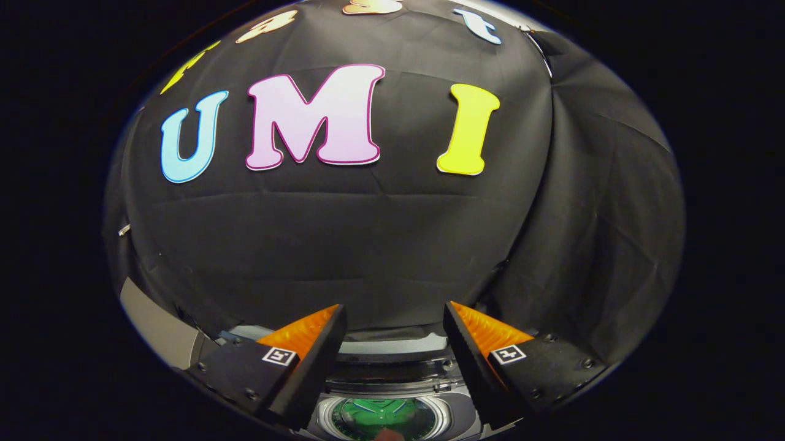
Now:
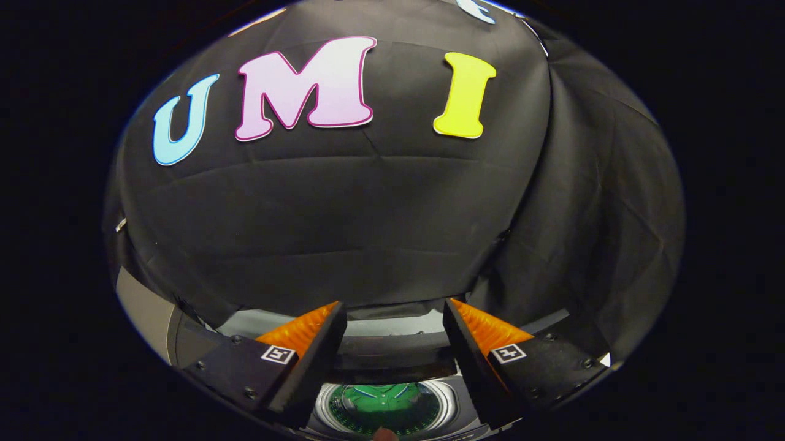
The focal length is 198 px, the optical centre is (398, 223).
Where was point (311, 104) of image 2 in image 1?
[321, 139]
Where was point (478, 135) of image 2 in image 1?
[480, 171]
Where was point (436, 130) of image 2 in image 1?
[440, 168]
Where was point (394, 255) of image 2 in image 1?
[396, 284]
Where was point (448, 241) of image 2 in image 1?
[447, 271]
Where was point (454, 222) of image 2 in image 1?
[453, 253]
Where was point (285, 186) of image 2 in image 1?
[294, 217]
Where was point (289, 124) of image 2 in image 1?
[299, 157]
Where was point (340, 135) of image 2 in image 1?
[348, 172]
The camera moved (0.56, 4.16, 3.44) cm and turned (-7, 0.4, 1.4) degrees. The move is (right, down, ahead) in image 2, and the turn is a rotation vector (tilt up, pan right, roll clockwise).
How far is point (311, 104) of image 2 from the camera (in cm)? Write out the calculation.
In image 1: (321, 139)
Lens distortion: too large to triangulate
Depth ≈ 34.3 cm
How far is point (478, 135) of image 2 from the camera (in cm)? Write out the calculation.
In image 1: (480, 171)
Lens distortion: too large to triangulate
Depth ≈ 47.6 cm
